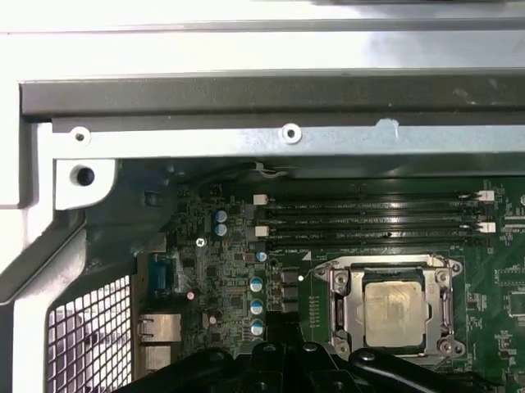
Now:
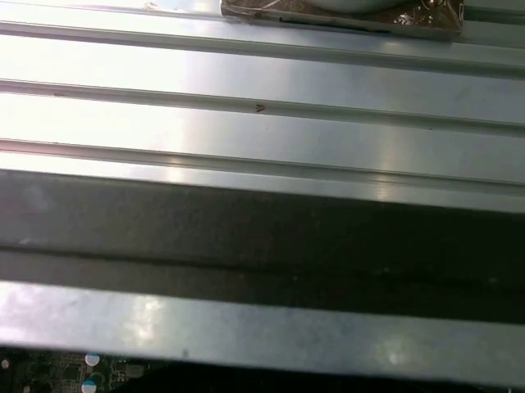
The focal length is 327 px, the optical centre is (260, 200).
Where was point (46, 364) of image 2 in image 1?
[214, 297]
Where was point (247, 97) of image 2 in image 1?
[339, 67]
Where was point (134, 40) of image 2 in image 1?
[236, 27]
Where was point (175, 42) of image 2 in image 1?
[272, 25]
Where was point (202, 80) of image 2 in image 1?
[299, 56]
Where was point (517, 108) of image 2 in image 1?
out of view
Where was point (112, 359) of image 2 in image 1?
[267, 287]
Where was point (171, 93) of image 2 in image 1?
[274, 70]
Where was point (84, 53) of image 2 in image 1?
[196, 42]
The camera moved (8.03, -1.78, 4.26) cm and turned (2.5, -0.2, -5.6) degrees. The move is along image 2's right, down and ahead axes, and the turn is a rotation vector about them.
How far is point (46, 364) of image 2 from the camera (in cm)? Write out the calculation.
Match in image 1: (214, 297)
Lens distortion: small
Without the rotation = (214, 297) rotated by (-2.5, 0.2, 5.6) degrees = (204, 308)
Parallax in x = 204 − 46 = 158 px
Pixels from centre = 204 − 260 = -56 px
Depth = (focal length × move right − pixels from centre × move ahead) / parallax = (327 × 8.03 − (-56) × 4.26) / 158 = (2625.81 − (-238.56)) / 158 = 2864.37 / 158 = 18.1 cm
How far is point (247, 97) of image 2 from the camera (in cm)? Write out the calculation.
Match in image 1: (339, 67)
Lens distortion: small
Without the rotation = (339, 67) rotated by (-2.5, 0.2, 5.6) degrees = (351, 91)
Parallax in x = 351 − 247 = 104 px
Pixels from centre = 351 − 260 = 91 px
Depth = (focal length × move right − pixels from centre × move ahead) / parallax = (327 × 8.03 − 91 × 4.26) / 104 = (2625.81 − 387.66) / 104 = 2238.15 / 104 = 21.5 cm
